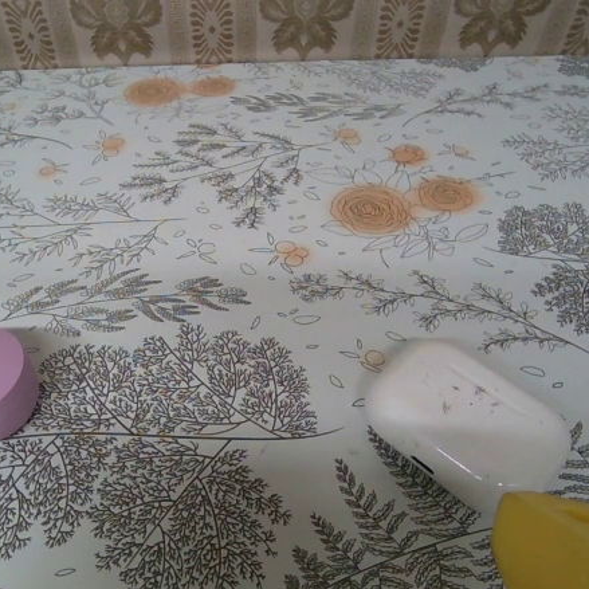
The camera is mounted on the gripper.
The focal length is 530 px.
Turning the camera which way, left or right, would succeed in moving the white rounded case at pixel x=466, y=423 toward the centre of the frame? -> right
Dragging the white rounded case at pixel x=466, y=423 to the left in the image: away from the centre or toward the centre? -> toward the centre
